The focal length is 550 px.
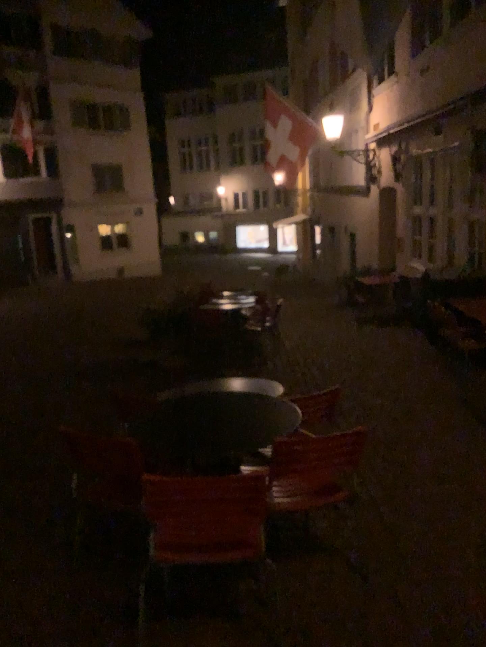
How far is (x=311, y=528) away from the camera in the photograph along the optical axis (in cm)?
297

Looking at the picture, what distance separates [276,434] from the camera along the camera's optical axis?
2.36m

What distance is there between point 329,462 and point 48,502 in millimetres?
1856

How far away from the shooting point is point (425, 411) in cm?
473

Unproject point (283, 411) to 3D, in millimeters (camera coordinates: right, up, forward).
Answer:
(194, -447, 2553)

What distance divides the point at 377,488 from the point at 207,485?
6.16 feet

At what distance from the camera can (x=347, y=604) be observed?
7.69 feet

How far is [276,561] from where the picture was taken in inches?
105

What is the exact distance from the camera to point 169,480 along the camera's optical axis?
1.88m

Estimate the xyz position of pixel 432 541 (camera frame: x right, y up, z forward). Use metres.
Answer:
(0.98, -1.15, 2.80)

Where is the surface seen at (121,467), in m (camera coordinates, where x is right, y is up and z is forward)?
(-0.52, -0.65, 2.35)

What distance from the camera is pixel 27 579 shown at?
2.55 meters

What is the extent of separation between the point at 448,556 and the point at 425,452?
4.26 ft

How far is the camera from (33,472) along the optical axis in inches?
147

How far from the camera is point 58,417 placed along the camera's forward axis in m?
4.94
